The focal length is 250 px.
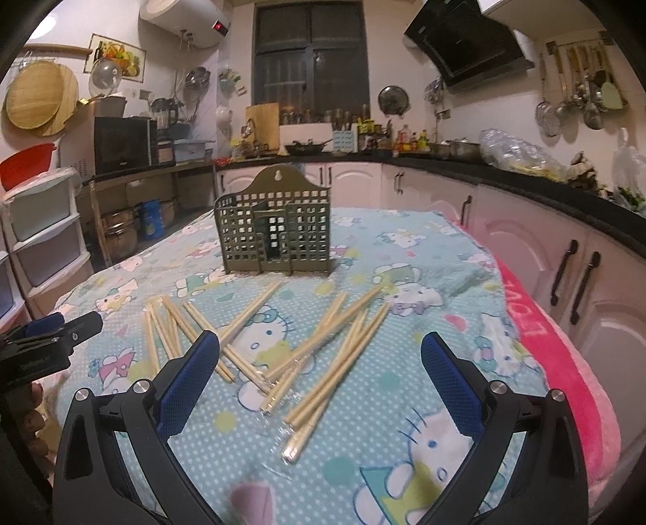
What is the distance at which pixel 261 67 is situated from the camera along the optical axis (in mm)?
1909

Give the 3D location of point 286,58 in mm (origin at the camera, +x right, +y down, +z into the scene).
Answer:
(-356, -2132, 1872)

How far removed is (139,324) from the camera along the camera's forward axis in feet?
0.826

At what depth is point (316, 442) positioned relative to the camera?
14.0 centimetres

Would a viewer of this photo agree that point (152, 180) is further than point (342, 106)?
No

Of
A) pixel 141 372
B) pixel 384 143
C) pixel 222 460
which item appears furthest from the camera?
pixel 384 143

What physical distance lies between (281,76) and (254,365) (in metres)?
2.708

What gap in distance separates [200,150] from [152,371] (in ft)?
5.763

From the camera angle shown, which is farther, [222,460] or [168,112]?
[168,112]

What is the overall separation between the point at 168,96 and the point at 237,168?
0.905m

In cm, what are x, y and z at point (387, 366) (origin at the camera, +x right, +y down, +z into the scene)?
(5.9, 8.9, 20.2)

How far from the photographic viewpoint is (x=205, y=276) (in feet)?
1.211

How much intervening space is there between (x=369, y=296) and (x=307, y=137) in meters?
2.167

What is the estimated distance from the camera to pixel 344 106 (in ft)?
6.582

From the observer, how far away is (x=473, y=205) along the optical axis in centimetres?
59.3

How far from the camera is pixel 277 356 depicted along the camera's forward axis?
223 millimetres

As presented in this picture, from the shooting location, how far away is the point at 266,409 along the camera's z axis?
0.162m

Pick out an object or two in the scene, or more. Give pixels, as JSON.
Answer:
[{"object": "pink towel", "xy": [557, 347]}]
